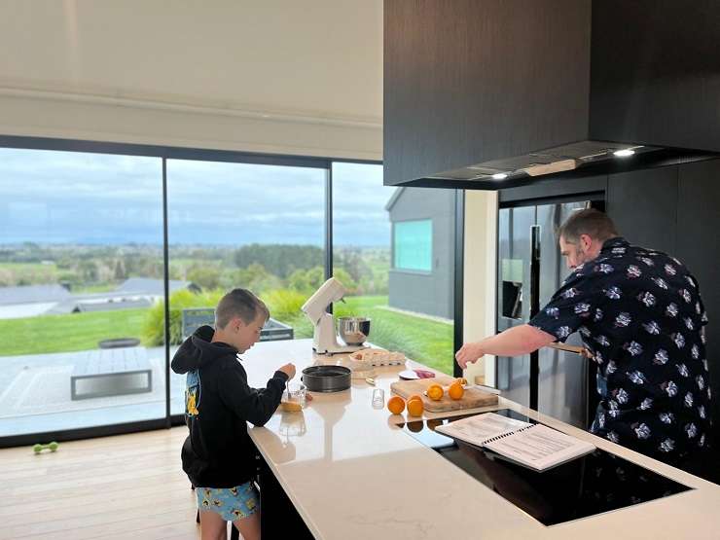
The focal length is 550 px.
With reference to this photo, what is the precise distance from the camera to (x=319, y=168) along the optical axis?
15.9ft

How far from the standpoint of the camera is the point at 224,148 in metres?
4.39

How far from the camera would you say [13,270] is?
401 centimetres

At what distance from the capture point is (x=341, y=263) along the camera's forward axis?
196 inches

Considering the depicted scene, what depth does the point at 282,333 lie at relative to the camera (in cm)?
476

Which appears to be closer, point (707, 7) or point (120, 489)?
point (707, 7)

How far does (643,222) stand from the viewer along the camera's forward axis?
2.91 metres

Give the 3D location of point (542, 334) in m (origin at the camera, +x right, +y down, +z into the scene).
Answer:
(0.56, 0.20, 1.72)

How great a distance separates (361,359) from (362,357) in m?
0.02

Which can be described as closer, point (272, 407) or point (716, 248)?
point (272, 407)

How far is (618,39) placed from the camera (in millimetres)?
1179

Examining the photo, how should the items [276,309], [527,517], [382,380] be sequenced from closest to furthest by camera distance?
[527,517], [382,380], [276,309]

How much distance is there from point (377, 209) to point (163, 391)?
2.43 meters

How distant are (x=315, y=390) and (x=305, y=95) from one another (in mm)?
2542

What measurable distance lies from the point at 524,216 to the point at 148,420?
3256 millimetres

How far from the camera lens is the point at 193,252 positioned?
449 centimetres

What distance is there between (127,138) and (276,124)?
3.75ft

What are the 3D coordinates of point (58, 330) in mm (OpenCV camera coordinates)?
(-2263, 453, 4168)

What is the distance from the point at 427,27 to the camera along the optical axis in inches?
66.2

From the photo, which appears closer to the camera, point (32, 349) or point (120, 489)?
point (120, 489)

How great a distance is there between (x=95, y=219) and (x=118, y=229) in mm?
176

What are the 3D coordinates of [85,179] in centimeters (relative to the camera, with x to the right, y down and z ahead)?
(-208, -68, 419)

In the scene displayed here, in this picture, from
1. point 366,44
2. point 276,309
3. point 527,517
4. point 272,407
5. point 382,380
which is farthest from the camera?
point 276,309
